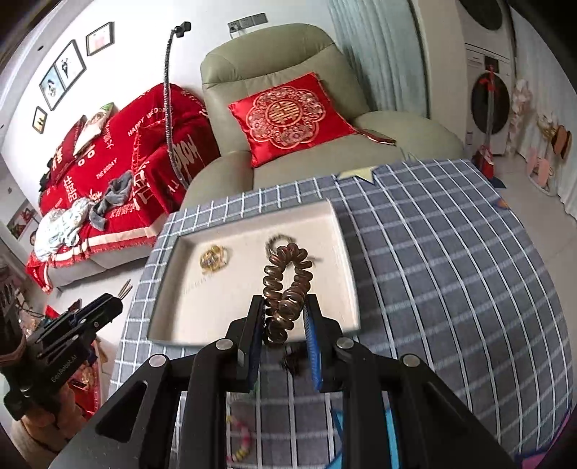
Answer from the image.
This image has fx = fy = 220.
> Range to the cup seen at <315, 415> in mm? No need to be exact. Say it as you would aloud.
not in this picture
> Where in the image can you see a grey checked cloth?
<451, 253>
